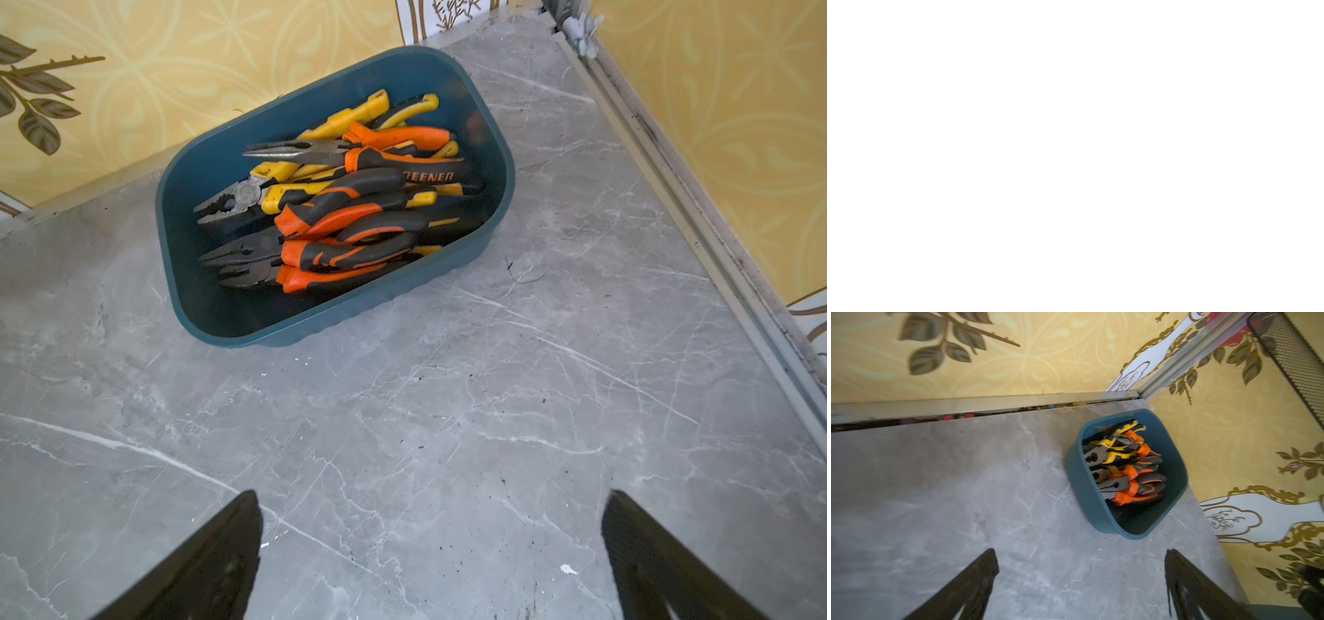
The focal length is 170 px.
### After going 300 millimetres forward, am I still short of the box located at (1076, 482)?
No

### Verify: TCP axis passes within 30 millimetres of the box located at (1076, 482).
No

